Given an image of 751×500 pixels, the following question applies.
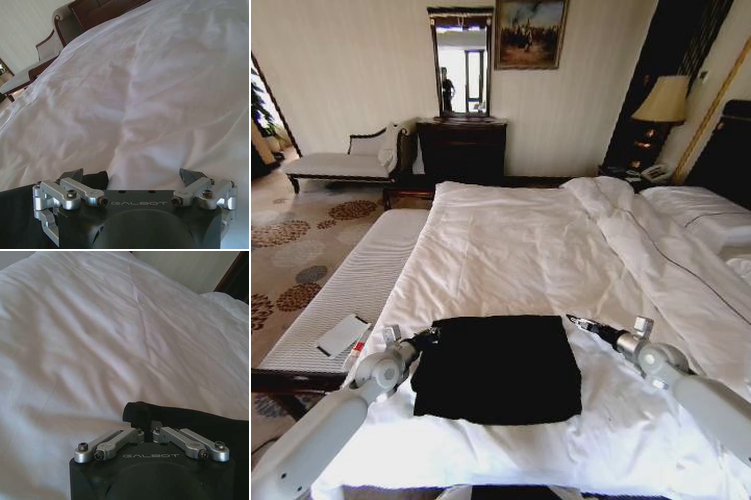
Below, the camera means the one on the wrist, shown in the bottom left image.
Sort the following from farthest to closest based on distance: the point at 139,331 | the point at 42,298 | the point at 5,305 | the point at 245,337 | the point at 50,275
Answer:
the point at 245,337, the point at 50,275, the point at 139,331, the point at 42,298, the point at 5,305

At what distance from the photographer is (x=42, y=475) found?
0.151 metres

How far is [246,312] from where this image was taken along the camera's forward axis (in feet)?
4.514

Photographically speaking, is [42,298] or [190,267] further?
[190,267]

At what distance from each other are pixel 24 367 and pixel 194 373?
12.22 inches

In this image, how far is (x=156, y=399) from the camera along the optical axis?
261mm

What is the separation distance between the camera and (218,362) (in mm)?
514

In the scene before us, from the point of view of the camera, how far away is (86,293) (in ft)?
1.519

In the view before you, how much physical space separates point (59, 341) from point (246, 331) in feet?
3.292

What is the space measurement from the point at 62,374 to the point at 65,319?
14.3 centimetres

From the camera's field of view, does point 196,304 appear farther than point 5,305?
Yes

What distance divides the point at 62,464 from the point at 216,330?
74.6cm

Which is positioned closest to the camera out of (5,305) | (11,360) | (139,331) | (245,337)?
(11,360)

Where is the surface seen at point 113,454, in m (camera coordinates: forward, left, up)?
(0.129, 0.007, -0.050)

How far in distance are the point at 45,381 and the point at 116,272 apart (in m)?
0.603

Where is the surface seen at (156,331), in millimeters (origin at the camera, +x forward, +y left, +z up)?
(437, -70, 94)

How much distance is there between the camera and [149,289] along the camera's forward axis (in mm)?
754

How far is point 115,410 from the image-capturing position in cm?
22.5

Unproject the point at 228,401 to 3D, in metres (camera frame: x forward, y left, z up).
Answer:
(0.380, -0.199, -0.050)

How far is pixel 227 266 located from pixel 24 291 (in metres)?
3.671

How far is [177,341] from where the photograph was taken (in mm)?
477

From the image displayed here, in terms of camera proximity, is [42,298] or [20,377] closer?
[20,377]

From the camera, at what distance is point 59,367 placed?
9.57 inches
